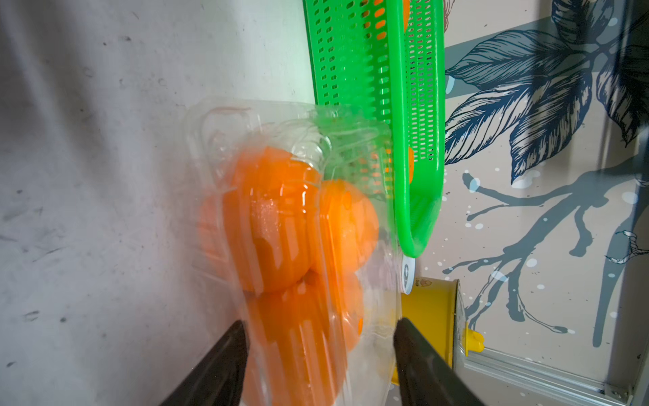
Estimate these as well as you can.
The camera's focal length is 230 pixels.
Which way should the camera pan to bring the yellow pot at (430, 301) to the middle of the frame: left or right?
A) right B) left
A
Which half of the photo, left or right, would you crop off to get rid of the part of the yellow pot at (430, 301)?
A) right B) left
A
